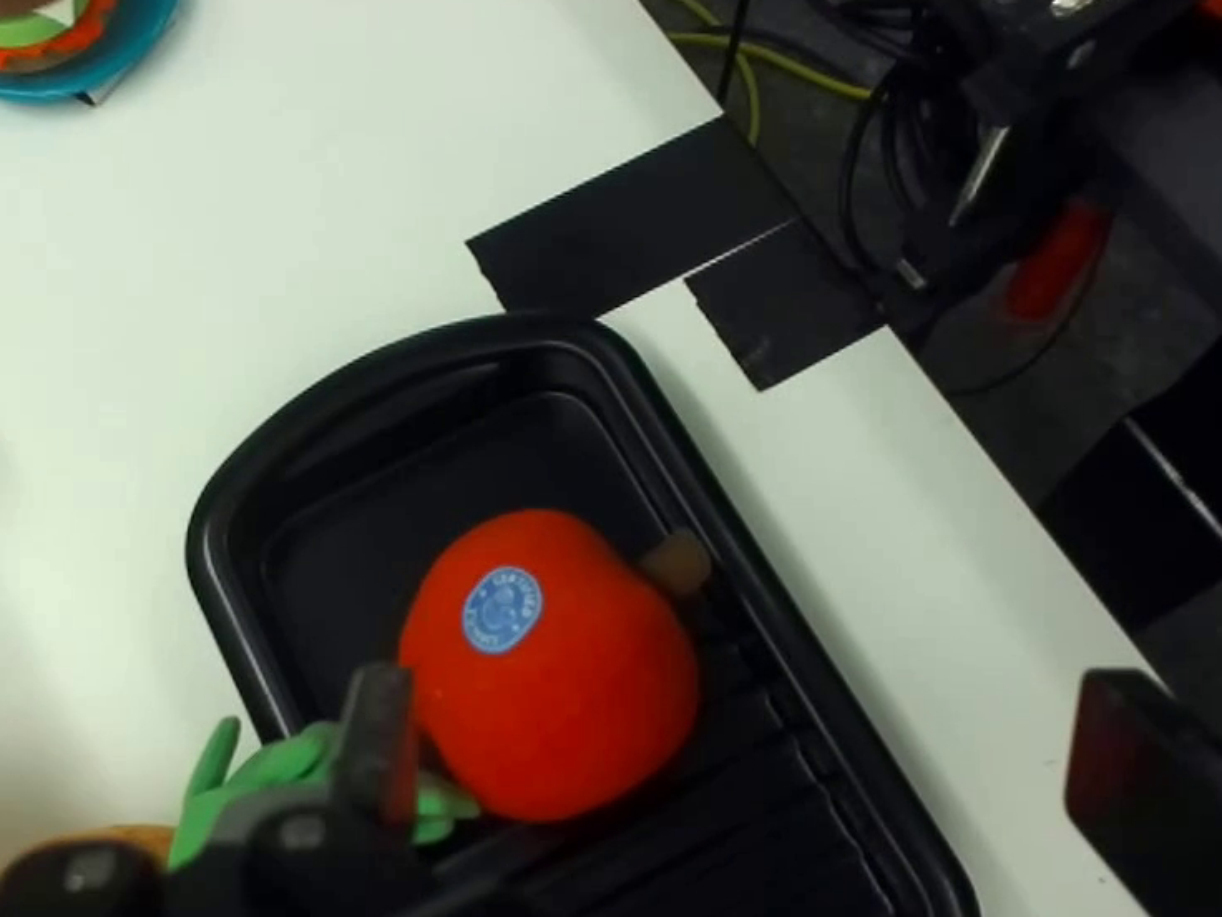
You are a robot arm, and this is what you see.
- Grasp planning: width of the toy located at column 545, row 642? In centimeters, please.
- 7.2 centimetres
